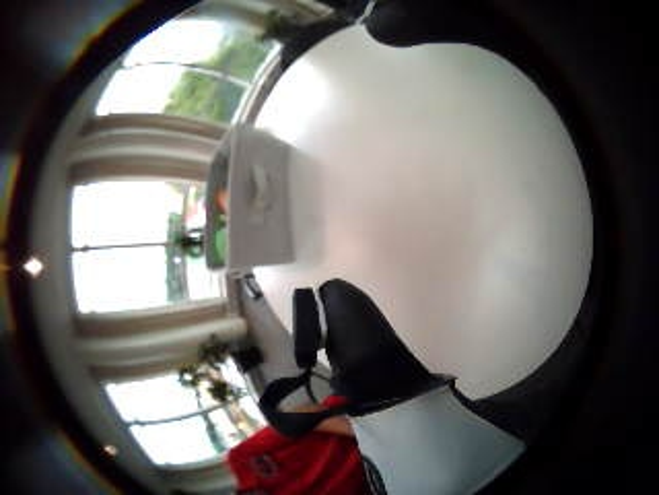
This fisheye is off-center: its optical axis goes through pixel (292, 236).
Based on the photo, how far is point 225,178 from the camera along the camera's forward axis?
49.8cm

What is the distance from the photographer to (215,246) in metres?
0.464
